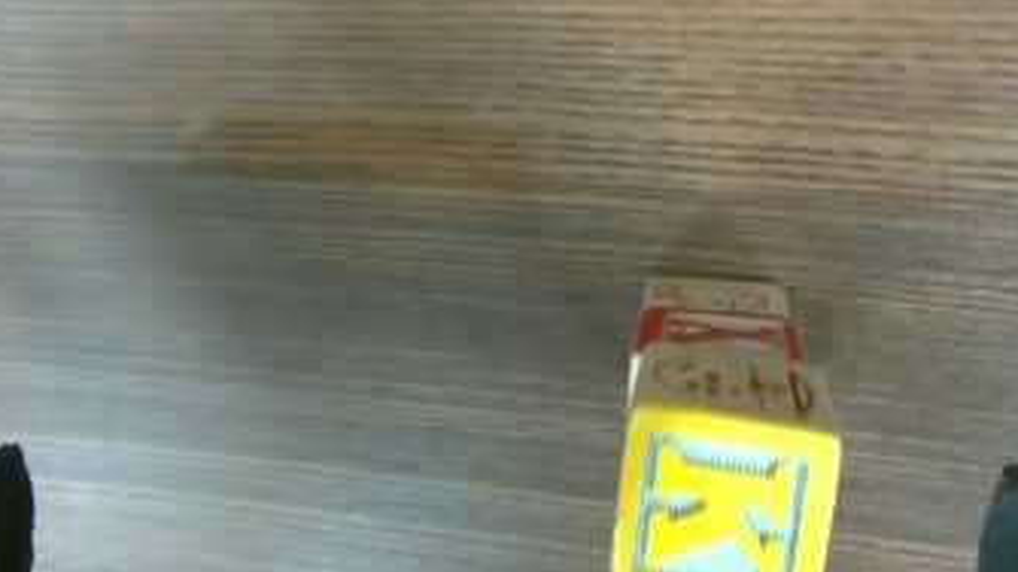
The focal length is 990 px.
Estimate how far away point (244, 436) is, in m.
0.260
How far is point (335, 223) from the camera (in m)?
0.246
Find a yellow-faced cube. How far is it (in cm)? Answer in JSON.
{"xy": [730, 482], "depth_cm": 13.9}
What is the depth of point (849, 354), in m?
0.223
